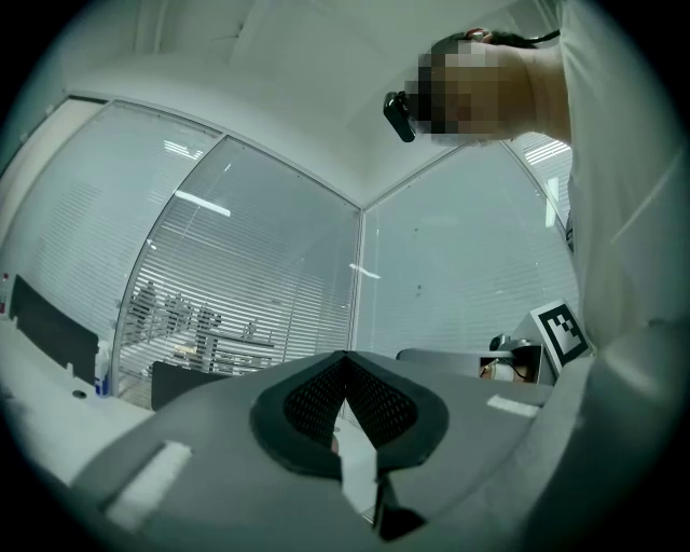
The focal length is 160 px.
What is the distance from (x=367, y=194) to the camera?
1.442m

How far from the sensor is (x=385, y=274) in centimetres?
100.8

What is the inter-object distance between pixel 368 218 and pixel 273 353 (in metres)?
1.203

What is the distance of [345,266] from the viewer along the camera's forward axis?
117.1 cm

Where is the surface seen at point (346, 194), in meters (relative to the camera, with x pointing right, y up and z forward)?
(0.010, 0.684, 1.329)

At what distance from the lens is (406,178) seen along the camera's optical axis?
41.92 inches

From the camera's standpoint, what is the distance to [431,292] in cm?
72.8

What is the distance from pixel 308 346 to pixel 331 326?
0.631ft

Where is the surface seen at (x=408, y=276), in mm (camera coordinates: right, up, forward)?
(347, -18, 867)

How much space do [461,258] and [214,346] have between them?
3.894 feet

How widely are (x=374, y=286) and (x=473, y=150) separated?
3.552 ft

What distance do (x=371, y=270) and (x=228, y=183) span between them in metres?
1.057

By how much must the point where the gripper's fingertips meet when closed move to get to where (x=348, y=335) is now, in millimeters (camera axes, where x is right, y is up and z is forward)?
(15, -367, 936)

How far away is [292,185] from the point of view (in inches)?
40.46

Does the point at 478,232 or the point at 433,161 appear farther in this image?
the point at 433,161

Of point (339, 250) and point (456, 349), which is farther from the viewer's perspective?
point (339, 250)

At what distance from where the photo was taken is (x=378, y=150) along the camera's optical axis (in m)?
1.546

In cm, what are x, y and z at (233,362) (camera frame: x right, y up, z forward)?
(-51.2, -41.1, 60.2)

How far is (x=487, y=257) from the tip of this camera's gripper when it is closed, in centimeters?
75.7

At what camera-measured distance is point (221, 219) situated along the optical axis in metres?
0.703

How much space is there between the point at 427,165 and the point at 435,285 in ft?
2.799

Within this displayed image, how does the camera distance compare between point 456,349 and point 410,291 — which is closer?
point 456,349

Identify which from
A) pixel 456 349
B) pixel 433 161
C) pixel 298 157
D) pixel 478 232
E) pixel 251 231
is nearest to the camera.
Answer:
pixel 456 349

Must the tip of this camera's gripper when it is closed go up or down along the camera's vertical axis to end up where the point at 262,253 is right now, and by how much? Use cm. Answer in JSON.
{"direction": "up", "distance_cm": 15.8}

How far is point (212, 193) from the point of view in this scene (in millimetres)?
683

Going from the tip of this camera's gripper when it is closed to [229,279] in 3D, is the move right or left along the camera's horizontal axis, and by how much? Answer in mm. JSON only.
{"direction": "left", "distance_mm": 565}

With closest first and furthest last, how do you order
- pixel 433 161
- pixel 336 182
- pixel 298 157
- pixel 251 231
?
pixel 251 231 → pixel 433 161 → pixel 298 157 → pixel 336 182
